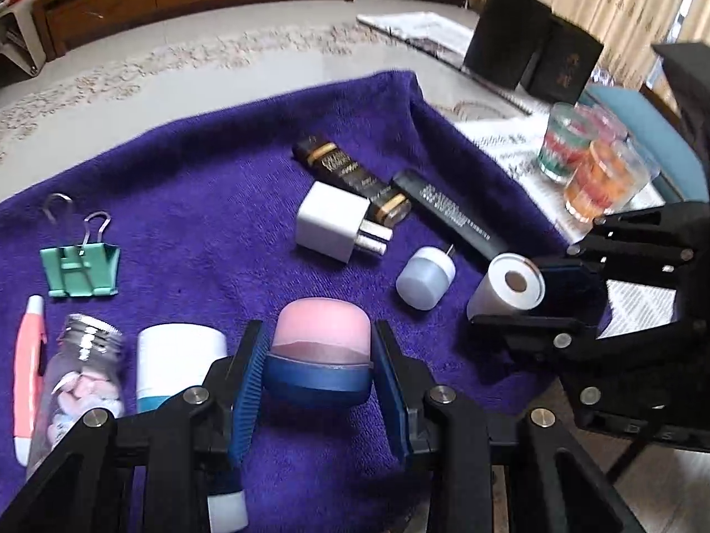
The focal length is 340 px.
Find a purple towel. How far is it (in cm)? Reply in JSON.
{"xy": [211, 202], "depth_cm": 18.5}
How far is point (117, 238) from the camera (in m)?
0.166
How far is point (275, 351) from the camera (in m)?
0.107
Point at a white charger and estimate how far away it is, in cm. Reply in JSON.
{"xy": [332, 221], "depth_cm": 15.2}
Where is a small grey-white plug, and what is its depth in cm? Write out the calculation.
Pixel: (427, 276)
Endpoints: (409, 305), (443, 251)
Apparent size = √((443 − 409)² + (305 − 251)²) = 64 px
Actual size ≈ 3.0 cm
Distance from the camera = focal length × actual size ÷ apparent size = 340 × 3.0 ÷ 64 = 15.9 cm
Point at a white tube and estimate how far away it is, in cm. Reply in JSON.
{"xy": [178, 366], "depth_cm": 10.2}
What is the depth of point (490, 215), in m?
0.187
